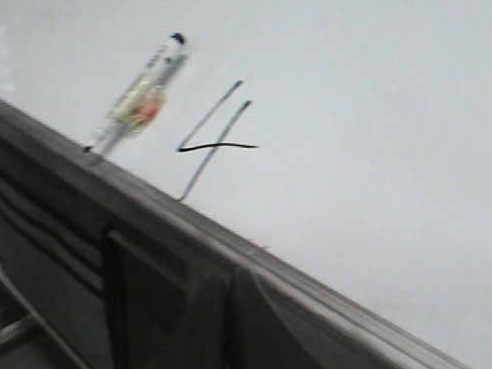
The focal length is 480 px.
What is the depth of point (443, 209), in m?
0.281
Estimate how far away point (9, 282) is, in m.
0.946
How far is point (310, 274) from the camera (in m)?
0.302
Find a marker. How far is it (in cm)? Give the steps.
Position in the image: (136, 108)
Opposite edges: (101, 152), (181, 50)
Size in the image = √((181 - 101)² + (152 - 50)²) = 130 px
True size ≈ 11.7 cm
Distance = focal length × true size / size in the image = 480 × 11.7 / 130 = 43.2 cm
